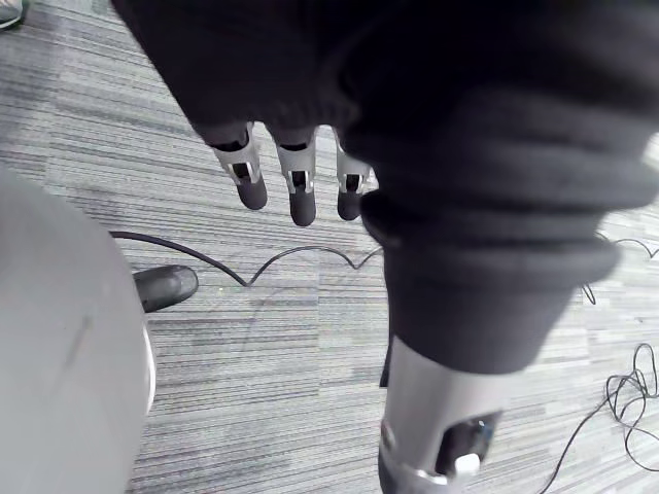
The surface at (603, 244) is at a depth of three inches.
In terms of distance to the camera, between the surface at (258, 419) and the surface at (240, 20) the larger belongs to the surface at (258, 419).
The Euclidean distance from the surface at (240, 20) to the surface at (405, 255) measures two inches.
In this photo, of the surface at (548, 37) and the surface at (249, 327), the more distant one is the surface at (249, 327).
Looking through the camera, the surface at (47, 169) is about twenty-one inches away.
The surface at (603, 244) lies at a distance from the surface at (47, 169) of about twenty-eight inches.
